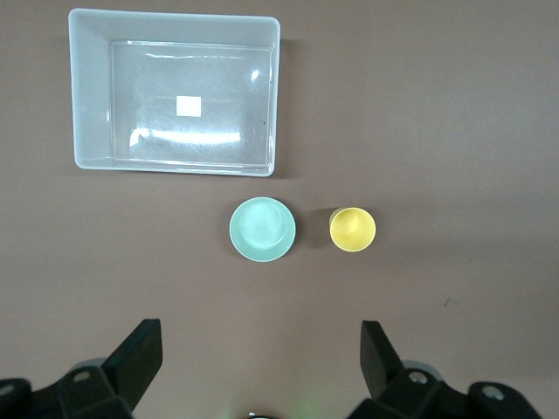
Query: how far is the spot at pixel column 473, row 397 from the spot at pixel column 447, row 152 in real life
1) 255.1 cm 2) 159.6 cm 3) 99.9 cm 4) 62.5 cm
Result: 4
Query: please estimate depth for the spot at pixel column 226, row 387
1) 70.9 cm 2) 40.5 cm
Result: 1
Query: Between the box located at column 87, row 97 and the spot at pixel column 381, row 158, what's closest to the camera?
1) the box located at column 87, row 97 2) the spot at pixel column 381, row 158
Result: 1
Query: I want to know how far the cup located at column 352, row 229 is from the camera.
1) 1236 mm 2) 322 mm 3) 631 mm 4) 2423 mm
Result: 3
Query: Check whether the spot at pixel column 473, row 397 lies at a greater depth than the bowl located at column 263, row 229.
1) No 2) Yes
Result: 1
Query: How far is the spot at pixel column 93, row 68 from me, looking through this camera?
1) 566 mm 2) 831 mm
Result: 1
